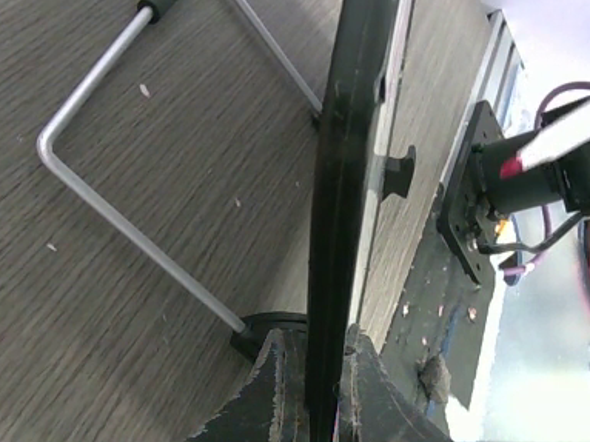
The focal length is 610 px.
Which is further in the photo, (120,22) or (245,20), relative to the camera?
(245,20)

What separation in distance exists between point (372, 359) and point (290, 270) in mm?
178

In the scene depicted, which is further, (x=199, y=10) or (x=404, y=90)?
(x=404, y=90)

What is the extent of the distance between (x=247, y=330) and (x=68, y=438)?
0.087 m

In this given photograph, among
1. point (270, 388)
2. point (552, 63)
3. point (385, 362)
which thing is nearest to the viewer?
point (270, 388)

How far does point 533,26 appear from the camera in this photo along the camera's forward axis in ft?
2.337

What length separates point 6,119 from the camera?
200 mm

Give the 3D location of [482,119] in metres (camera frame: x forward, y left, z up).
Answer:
(0.550, -0.172, 0.092)

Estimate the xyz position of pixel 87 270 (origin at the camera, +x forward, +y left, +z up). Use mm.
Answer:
(208, 70, -17)

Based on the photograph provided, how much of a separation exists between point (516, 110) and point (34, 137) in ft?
1.948

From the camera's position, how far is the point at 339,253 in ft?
0.249

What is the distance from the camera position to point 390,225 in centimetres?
38.8

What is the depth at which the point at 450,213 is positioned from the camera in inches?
17.52

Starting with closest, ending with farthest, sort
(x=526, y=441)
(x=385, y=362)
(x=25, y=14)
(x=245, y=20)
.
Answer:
1. (x=25, y=14)
2. (x=245, y=20)
3. (x=385, y=362)
4. (x=526, y=441)

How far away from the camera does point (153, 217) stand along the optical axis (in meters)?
0.237

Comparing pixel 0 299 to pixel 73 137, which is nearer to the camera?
pixel 0 299

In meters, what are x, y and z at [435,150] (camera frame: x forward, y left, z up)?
(0.474, -0.110, 0.055)

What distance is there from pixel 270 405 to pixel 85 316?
0.129 metres

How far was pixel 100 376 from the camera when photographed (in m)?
0.201

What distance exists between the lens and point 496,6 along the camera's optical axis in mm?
711

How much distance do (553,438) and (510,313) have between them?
139 millimetres

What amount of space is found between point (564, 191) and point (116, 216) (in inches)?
14.47

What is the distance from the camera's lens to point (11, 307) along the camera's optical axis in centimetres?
18.5
